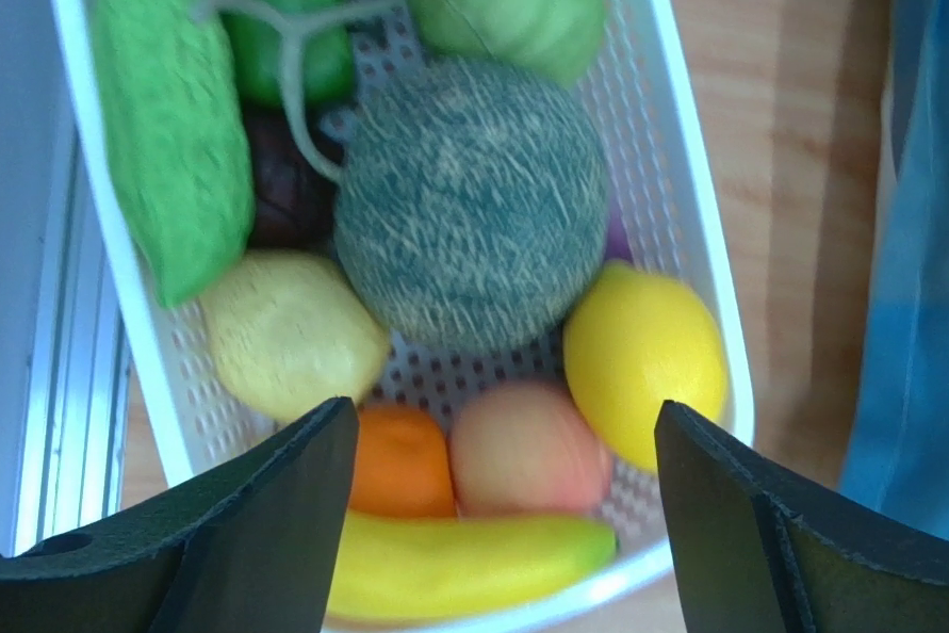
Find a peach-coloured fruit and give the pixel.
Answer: (x=527, y=447)
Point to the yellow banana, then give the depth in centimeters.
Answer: (x=467, y=566), 25.4cm
